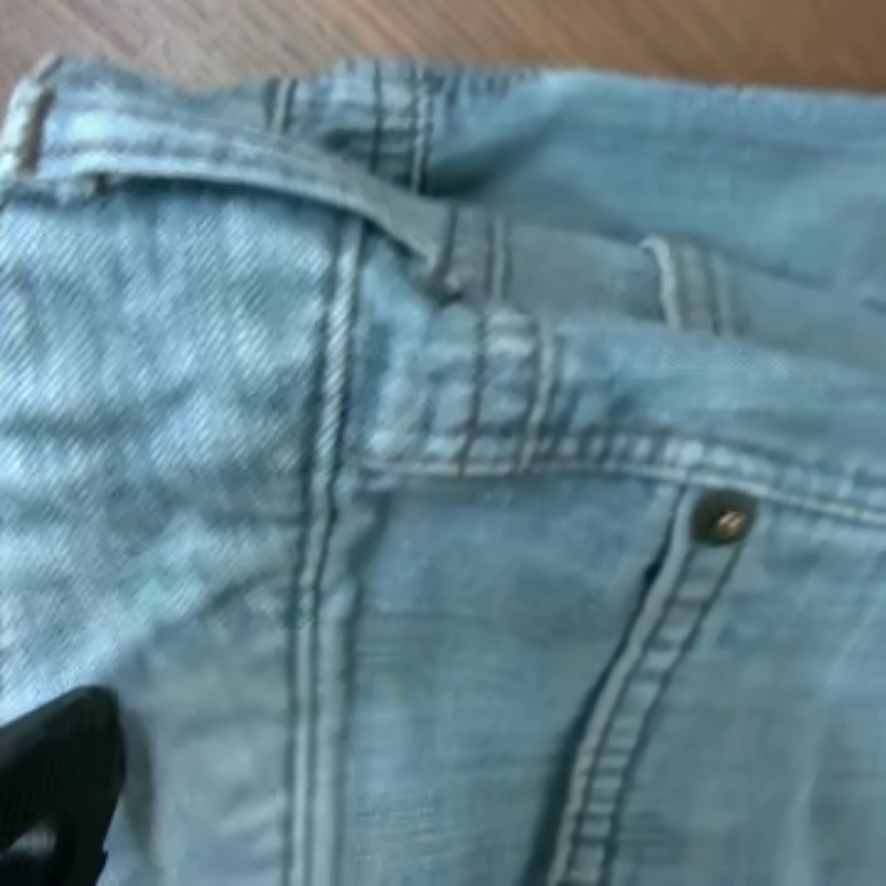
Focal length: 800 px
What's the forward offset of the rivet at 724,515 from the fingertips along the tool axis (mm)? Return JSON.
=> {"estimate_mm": 74}
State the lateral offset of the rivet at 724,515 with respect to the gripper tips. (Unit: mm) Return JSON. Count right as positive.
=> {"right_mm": 45}
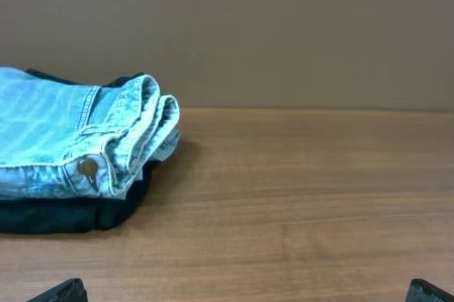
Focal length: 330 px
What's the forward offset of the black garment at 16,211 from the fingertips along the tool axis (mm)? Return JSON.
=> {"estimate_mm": 198}
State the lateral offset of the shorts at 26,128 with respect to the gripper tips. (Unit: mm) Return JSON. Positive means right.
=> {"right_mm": -264}
